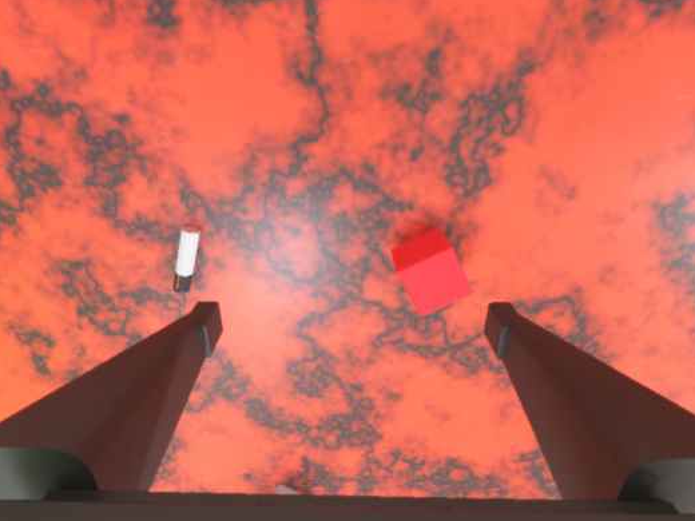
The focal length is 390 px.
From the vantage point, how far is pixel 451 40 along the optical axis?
20.0 cm

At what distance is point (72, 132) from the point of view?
0.726 feet

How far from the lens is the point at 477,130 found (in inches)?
8.58

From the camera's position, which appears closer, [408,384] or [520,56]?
[520,56]

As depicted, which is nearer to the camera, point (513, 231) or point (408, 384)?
point (513, 231)

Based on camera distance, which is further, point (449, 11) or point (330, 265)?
point (330, 265)

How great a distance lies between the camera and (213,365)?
11.37 inches

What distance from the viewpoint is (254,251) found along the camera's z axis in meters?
0.251

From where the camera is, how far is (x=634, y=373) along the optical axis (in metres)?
0.285

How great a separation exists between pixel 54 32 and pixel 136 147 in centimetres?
6.8

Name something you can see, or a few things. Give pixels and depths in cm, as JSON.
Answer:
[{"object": "battery", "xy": [186, 259], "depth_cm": 24.2}, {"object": "cube", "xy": [431, 271], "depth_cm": 21.8}]

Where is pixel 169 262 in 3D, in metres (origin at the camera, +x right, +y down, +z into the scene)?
(-0.118, 0.001, 0.255)

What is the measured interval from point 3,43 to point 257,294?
0.647 feet

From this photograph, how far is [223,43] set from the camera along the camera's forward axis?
7.93 inches

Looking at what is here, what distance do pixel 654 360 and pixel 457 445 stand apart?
0.504 feet

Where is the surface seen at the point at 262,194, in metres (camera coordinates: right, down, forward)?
(-0.052, -0.040, 0.235)

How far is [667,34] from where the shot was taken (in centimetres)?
19.8

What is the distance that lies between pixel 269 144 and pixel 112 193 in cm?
10.4
